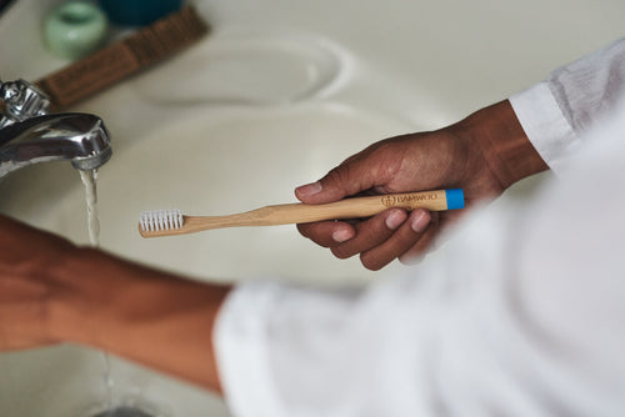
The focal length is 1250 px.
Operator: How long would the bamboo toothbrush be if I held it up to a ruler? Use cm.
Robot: 18.7 cm
